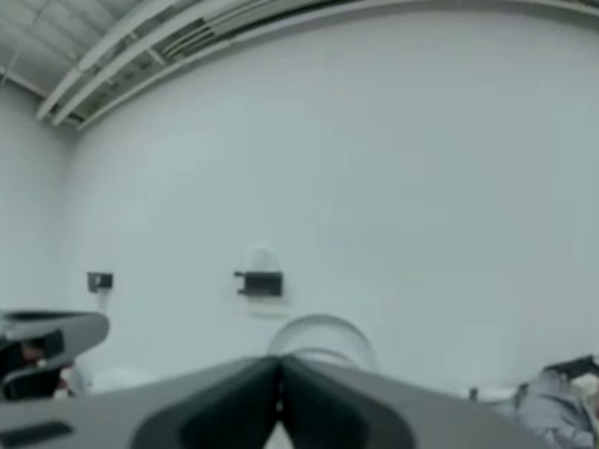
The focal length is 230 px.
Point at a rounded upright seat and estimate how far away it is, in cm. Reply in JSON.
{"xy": [320, 332], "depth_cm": 66.5}
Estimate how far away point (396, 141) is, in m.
0.83
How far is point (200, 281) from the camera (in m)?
1.06
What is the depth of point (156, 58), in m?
1.29
